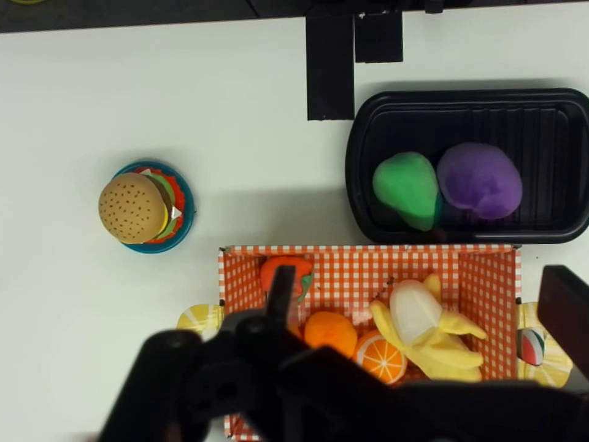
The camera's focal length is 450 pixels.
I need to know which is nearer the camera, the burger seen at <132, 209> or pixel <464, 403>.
Should be pixel <464, 403>.
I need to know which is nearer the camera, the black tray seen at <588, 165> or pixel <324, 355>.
Should be pixel <324, 355>.
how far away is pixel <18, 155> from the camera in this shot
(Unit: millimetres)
Roughly 522 mm.
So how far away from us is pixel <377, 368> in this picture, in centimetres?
44.7 cm or so.
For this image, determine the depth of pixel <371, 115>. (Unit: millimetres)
450 mm.
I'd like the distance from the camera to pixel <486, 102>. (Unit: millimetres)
Somewhere near 436 mm.
